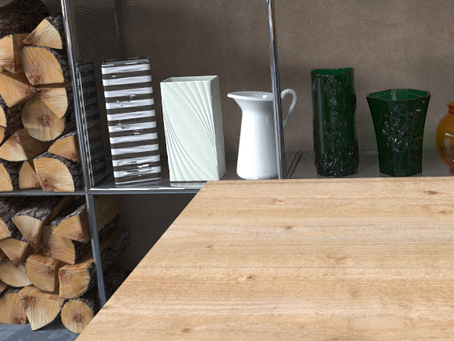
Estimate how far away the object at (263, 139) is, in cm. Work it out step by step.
Edge pixels: (262, 91), (262, 179)
True size ~ 25.1 cm
Size in pixels = 179 - 91 = 88 px
Focal length ~ 690 px
Distance = focal length * true size / size in pixels = 690 * 25.1 / 88 = 196.8 cm
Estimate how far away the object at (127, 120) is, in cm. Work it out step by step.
Edge pixels: (125, 59), (139, 182)
True size ~ 36.2 cm
Size in pixels = sqrt((139 - 125)**2 + (182 - 59)**2) = 124 px
Distance = focal length * true size / size in pixels = 690 * 36.2 / 124 = 201.4 cm
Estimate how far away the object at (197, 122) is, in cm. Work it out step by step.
Edge pixels: (189, 76), (198, 181)
True size ~ 30.3 cm
Size in pixels = sqrt((198 - 189)**2 + (181 - 76)**2) = 105 px
Distance = focal length * true size / size in pixels = 690 * 30.3 / 105 = 199.1 cm
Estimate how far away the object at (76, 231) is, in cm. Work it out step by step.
Edge pixels: (47, 256), (114, 195)
True size ~ 28.5 cm
Size in pixels = sqrt((114 - 47)**2 + (256 - 195)**2) = 91 px
Distance = focal length * true size / size in pixels = 690 * 28.5 / 91 = 216.1 cm
